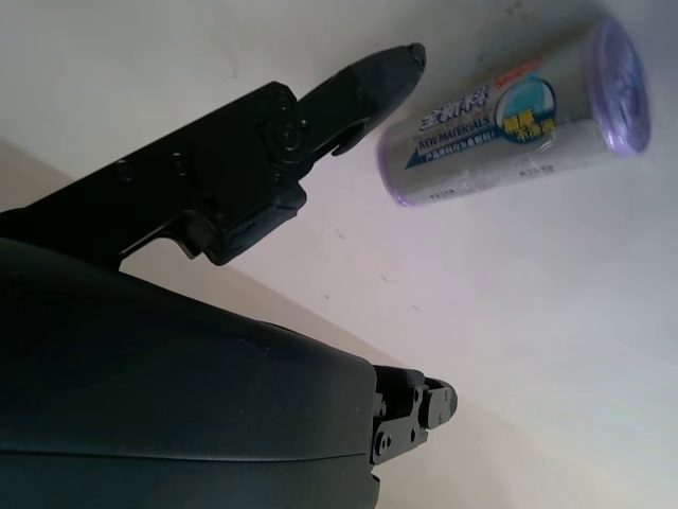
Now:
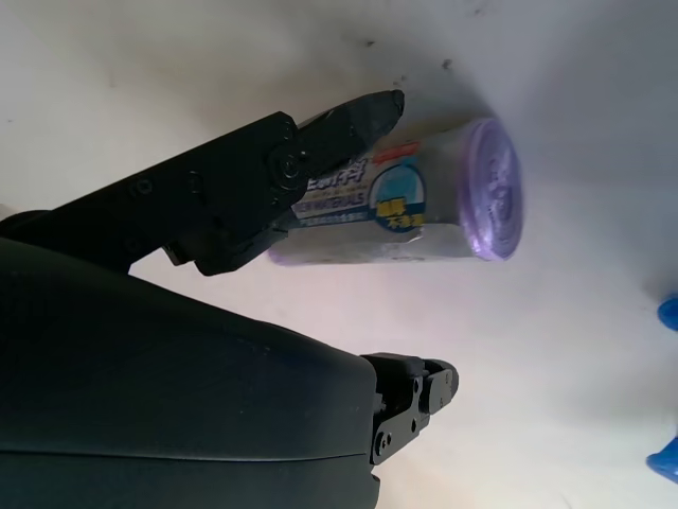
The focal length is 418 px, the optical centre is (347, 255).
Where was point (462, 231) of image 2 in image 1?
[596, 126]
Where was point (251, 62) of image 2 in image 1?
[369, 19]
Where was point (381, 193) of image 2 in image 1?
[508, 110]
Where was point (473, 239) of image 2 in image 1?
[607, 133]
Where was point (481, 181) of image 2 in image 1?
[610, 78]
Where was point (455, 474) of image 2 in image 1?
[567, 434]
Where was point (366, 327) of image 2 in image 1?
[473, 274]
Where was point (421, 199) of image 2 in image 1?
[550, 105]
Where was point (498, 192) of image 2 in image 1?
[624, 90]
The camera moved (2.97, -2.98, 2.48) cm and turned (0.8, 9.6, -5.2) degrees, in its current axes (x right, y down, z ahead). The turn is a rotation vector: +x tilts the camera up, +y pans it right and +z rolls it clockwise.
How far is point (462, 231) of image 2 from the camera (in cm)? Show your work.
Same point in image 1: (596, 126)
Lens distortion: small
Without the rotation = (596, 126) rotated by (-0.8, -9.6, 5.2) degrees = (518, 161)
Disparity in y = 161 - 231 = -70 px
Pixels from centre = 161 - 255 = -94 px
Depth = (focal length * move down - pixels from centre * move ahead) / disparity = (418 * (-2.98) - (-94) * 2.48) / (-70) = (-1245.64 - (-233.12)) / (-70) = -1012.52 / (-70) = 14.5 cm
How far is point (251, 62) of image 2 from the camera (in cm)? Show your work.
Same point in image 1: (369, 19)
Lens distortion: small
Without the rotation = (369, 19) rotated by (-0.8, -9.6, 5.2) degrees = (320, 26)
Disparity in x = 320 - 251 = 69 px
Pixels from centre = 320 - 347 = -27 px
Depth = (focal length * move right - pixels from centre * move ahead) / disparity = (418 * 2.97 - (-27) * 2.48) / 69 = (1241.46 - (-66.96)) / 69 = 1308.42 / 69 = 19.0 cm
